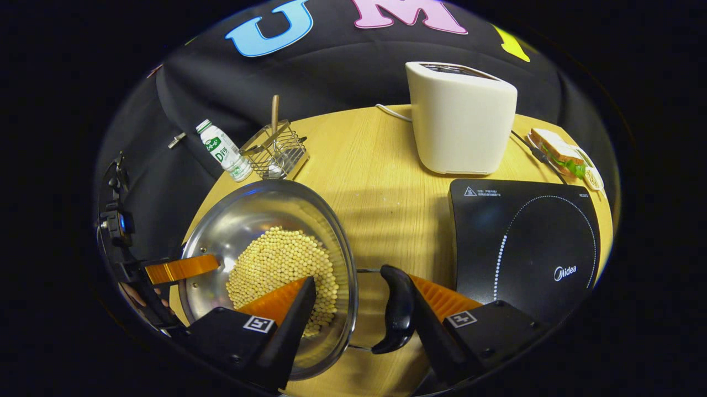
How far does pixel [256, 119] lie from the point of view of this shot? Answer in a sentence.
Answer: Pixel [256, 119] sits about 59.7 centimetres away.
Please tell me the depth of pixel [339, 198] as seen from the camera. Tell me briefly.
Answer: About 26.9 centimetres from the camera.
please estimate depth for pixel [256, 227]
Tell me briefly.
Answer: Roughly 23.0 centimetres from the viewpoint.
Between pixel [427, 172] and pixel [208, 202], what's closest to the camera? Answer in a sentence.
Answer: The nearer one is pixel [427, 172].
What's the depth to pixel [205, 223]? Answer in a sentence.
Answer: The depth is 19.8 centimetres.
